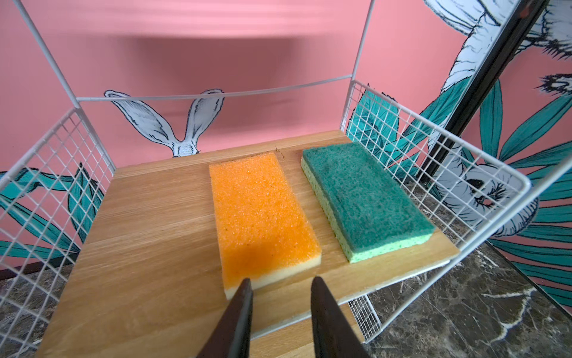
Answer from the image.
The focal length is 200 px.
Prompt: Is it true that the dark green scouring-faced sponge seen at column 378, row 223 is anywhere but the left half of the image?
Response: Yes.

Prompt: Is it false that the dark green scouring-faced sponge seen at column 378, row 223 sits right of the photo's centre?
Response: No.

